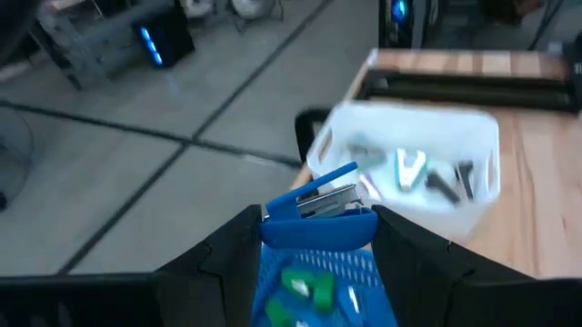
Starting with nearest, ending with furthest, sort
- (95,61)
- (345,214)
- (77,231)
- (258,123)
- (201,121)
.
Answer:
(345,214) → (77,231) → (258,123) → (201,121) → (95,61)

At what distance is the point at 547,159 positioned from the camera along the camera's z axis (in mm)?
379

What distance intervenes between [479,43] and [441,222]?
193.0 cm

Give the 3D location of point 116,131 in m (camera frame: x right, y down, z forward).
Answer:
(-1.418, -0.283, 2.355)

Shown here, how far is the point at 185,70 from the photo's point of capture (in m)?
2.99

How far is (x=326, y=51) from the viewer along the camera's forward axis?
106.17 inches

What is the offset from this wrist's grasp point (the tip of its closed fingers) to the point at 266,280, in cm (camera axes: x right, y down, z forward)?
(-3.7, 9.9, 19.6)

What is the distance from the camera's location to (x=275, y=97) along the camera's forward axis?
7.479ft

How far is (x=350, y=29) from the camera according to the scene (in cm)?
293.9

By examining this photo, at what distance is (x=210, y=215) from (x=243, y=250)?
1543mm

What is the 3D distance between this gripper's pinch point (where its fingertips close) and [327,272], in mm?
225

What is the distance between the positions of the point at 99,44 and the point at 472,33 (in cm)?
318.1

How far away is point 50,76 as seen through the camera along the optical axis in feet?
11.63

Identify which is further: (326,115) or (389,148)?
(326,115)

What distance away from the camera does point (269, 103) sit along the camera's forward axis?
7.318 feet

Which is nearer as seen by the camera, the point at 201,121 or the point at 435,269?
the point at 435,269

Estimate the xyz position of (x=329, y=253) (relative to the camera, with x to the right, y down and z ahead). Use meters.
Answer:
(0.038, 0.091, 0.307)

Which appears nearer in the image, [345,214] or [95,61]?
[345,214]

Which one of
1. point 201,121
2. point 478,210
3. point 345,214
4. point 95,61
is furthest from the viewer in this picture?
point 95,61

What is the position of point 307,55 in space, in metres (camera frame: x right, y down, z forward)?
(0.136, -1.012, 2.689)

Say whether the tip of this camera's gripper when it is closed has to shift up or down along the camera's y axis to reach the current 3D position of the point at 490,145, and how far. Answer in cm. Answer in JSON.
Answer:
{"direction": "up", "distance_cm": 4.2}

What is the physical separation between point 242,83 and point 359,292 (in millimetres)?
2457

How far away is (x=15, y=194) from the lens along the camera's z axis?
6.521 ft

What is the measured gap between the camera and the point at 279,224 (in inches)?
3.90

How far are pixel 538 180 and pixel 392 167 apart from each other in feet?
0.57

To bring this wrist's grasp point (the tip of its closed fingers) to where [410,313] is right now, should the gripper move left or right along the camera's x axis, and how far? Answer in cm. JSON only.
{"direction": "right", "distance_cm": 2.1}

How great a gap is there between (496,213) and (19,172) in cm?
293.9
